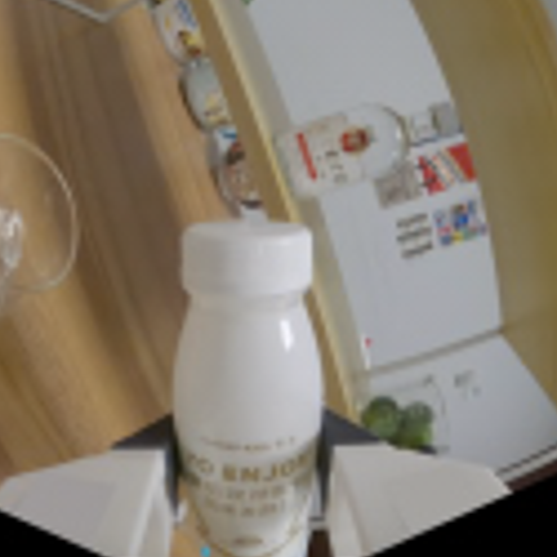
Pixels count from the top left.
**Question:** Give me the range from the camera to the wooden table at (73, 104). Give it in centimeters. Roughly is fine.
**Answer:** The wooden table at (73, 104) sits about 27 centimeters away.

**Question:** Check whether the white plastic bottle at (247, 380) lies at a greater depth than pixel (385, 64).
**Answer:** no

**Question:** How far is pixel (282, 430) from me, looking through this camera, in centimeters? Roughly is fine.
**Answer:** 10 centimeters.

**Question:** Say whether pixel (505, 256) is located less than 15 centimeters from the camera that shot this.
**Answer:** no

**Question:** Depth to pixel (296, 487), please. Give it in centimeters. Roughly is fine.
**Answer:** Close to 11 centimeters.

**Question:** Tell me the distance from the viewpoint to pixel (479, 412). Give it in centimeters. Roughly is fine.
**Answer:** Pixel (479, 412) sits about 225 centimeters away.

